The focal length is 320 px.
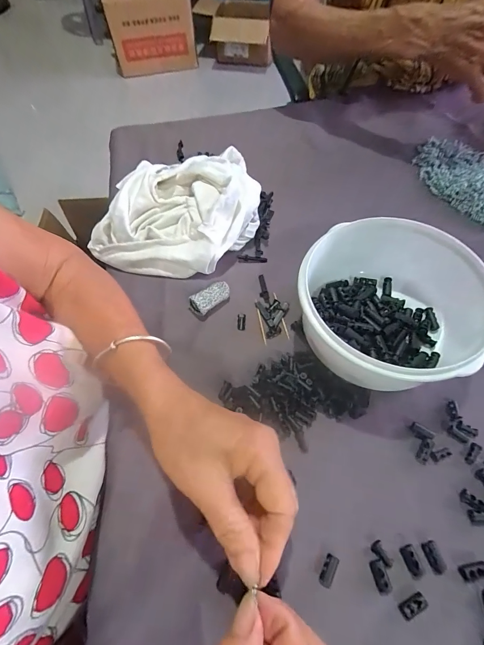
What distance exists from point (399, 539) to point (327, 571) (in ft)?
0.20

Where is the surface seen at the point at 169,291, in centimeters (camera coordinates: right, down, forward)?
(-8.6, -3.7, 37.8)

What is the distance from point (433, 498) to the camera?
25.7 cm

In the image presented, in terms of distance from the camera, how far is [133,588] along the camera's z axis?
23.6 cm

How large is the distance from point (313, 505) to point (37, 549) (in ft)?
0.65

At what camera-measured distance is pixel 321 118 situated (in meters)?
0.52

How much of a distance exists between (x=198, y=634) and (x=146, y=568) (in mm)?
56

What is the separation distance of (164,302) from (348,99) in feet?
1.51

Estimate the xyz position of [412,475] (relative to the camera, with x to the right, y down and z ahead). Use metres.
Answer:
(0.143, 0.129, 0.268)

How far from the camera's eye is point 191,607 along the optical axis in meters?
0.23

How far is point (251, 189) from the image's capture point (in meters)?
0.38

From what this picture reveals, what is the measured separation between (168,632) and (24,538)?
12.2 centimetres

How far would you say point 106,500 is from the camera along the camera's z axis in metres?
0.27

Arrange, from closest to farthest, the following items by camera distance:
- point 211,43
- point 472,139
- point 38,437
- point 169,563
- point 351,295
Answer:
point 38,437, point 169,563, point 351,295, point 472,139, point 211,43

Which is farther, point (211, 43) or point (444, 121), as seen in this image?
point (211, 43)

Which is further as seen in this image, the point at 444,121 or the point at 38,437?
the point at 444,121

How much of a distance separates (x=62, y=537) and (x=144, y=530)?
6.3cm

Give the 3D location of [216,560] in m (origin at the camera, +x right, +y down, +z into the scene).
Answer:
(-0.020, 0.181, 0.243)

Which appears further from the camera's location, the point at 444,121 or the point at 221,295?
the point at 444,121

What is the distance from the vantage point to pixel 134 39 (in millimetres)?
1501

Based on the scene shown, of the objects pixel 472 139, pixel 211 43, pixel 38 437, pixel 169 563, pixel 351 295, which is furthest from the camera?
pixel 211 43

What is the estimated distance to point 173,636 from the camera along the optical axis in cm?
22.0

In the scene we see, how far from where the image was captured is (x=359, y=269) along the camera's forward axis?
35.3 cm
